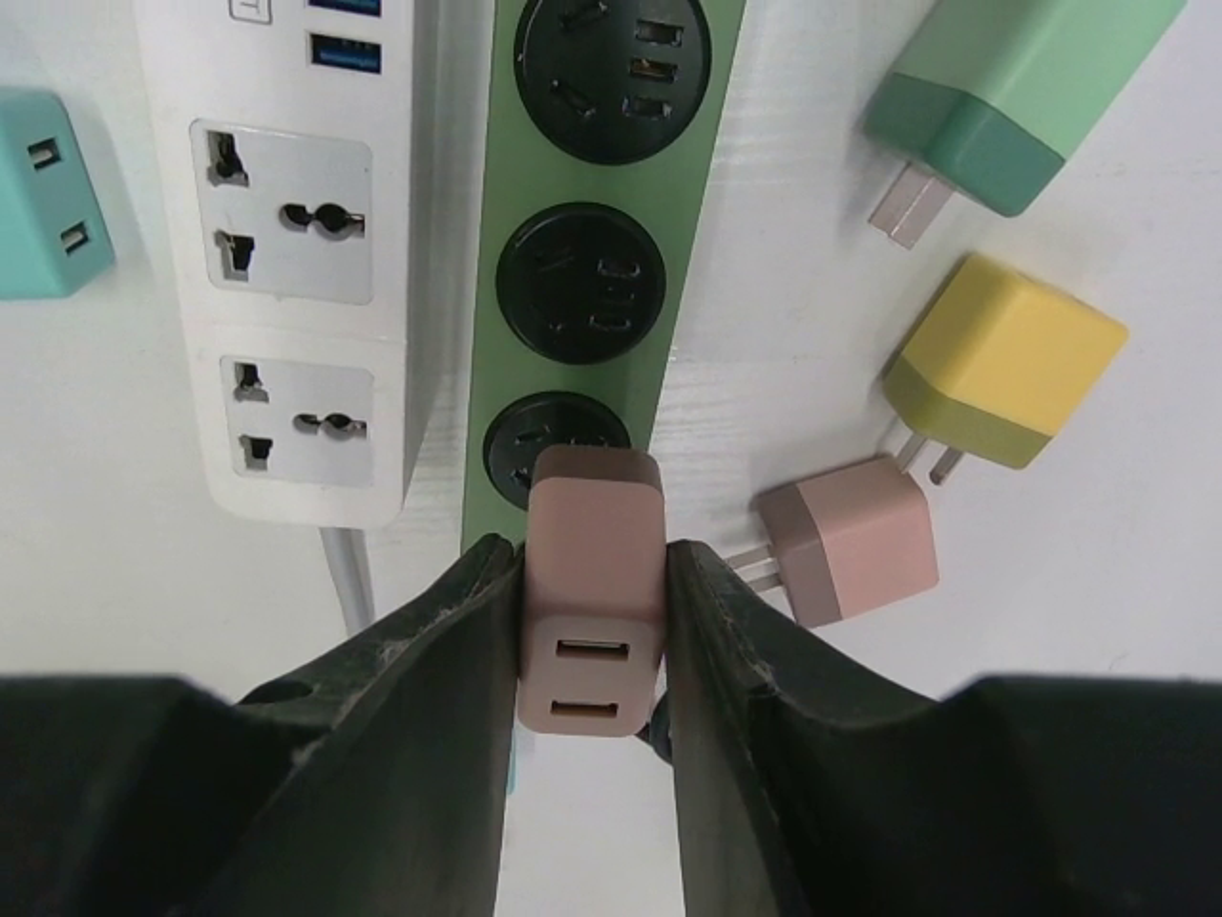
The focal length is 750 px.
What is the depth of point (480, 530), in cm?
20.1
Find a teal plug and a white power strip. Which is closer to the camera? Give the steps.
Teal plug: at (58, 247), depth ≈ 16.0 cm
White power strip: at (281, 96), depth ≈ 13.8 cm
Compare the depths: 13.8 < 16.0
Closer to the camera: white power strip
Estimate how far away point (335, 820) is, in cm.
5.6
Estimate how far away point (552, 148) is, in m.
0.147
